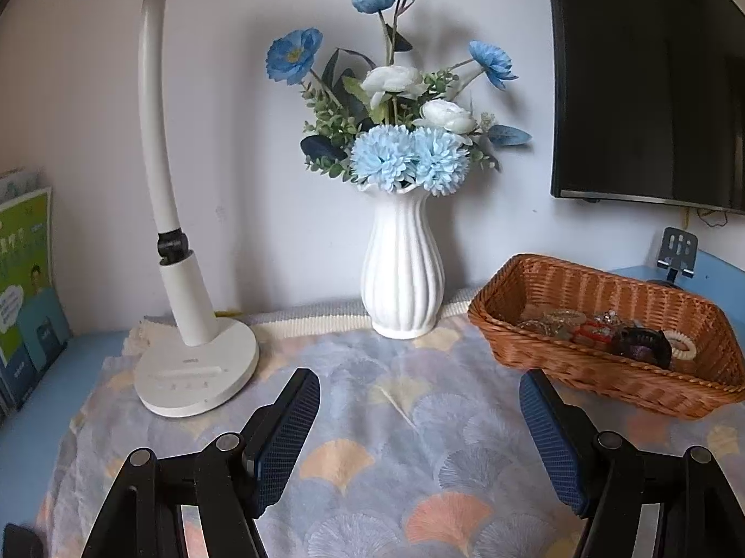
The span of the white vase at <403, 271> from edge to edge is 81 millimeters.
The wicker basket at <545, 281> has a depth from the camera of 418 millimeters.
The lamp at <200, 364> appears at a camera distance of 292 millimeters.
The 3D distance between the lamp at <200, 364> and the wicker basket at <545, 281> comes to 423 millimeters.
